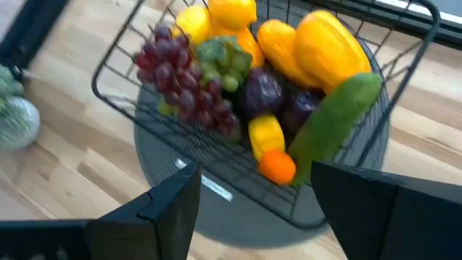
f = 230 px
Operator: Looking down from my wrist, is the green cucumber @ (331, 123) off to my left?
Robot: Nope.
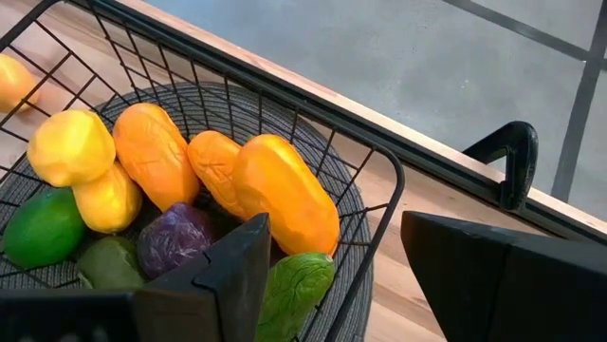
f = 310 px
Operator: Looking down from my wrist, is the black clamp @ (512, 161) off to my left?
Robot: Nope.
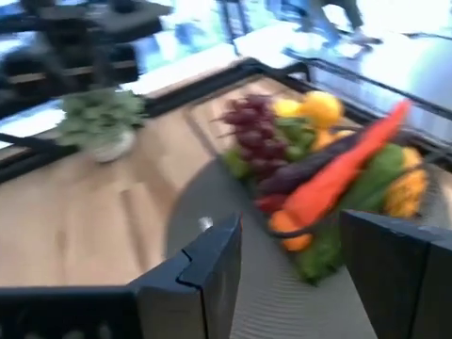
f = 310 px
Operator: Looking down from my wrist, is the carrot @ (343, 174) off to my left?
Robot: Nope.
